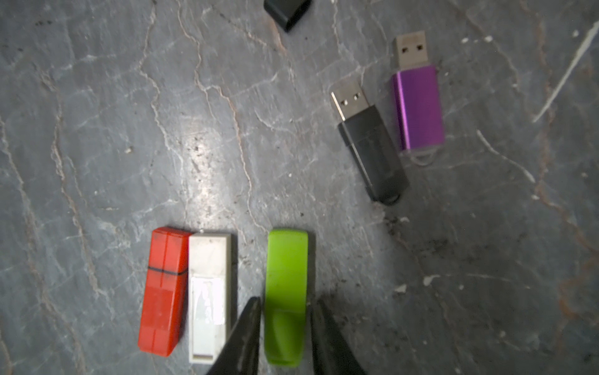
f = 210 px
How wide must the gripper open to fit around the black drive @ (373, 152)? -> 17 millimeters
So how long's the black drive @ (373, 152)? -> 54 millimeters
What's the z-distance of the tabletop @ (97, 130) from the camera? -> 105 millimeters
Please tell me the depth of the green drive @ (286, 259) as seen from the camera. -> 91 millimeters
